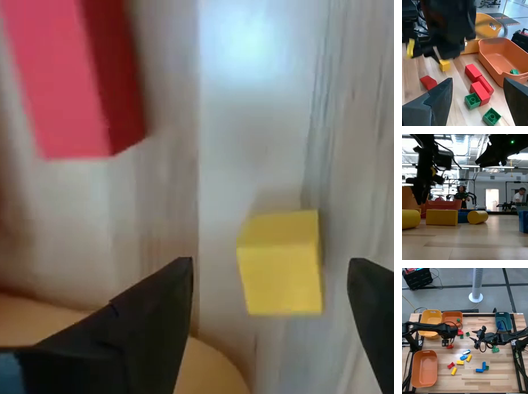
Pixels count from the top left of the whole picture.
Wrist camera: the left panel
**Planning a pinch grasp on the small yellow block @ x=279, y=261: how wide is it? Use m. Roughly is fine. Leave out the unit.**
0.03

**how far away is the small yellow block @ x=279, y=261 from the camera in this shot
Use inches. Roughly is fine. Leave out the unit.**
5

